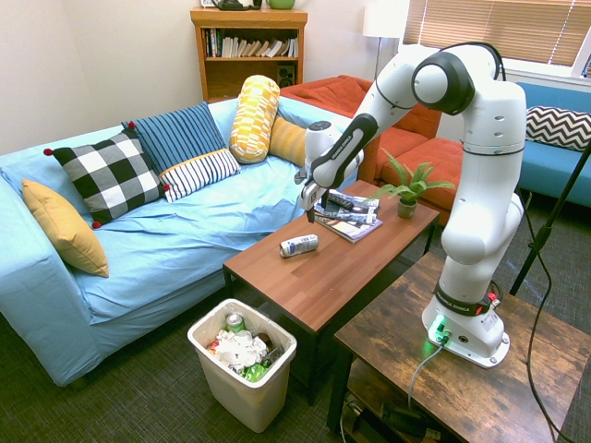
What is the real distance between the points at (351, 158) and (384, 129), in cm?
10.4
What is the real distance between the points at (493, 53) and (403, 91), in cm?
17.9
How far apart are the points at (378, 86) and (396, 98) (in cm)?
5.2
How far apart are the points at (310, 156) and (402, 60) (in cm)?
39.0
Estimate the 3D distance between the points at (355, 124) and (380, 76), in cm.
11.6
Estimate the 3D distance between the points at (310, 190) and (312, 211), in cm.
11.1
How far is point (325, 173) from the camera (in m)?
0.97
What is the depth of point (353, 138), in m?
0.88
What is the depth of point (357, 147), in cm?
88.9
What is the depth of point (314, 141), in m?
1.04
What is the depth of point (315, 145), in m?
1.05
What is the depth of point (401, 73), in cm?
76.9
